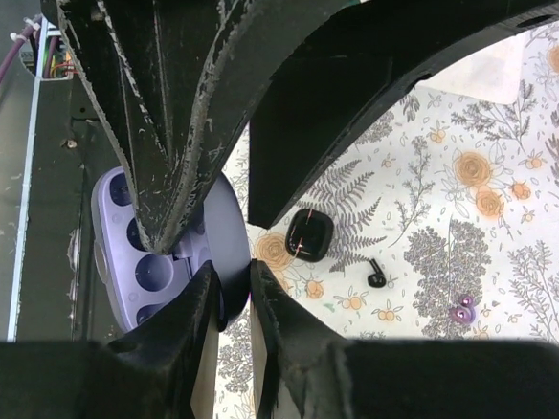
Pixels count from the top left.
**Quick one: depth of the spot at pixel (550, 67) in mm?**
Roughly 516 mm.

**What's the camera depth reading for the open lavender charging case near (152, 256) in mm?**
Roughly 141 mm.

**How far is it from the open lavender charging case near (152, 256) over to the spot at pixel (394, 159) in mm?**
Roughly 381 mm.

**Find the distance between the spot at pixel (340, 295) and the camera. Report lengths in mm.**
Roughly 435 mm.

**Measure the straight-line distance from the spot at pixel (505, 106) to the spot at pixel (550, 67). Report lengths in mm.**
Roughly 77 mm.

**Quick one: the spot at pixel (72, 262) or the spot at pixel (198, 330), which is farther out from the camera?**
The spot at pixel (72, 262).

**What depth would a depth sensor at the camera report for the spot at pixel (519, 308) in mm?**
Roughly 447 mm.

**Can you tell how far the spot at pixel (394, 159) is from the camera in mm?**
Roughly 474 mm.

